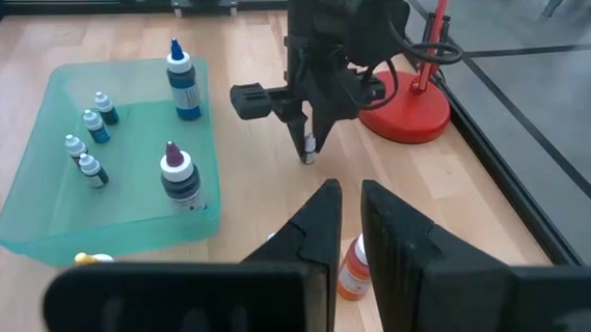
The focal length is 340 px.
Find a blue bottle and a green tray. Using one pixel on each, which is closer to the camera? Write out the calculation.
Blue bottle: at (181, 73), depth ≈ 41.8 cm
Green tray: at (63, 218), depth ≈ 35.7 cm
Depths: 35.7 < 41.8
Closer: green tray
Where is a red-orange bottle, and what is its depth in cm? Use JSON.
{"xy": [354, 281], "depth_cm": 31.1}
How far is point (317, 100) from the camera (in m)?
0.364
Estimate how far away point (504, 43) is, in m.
2.729
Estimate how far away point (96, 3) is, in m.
0.625
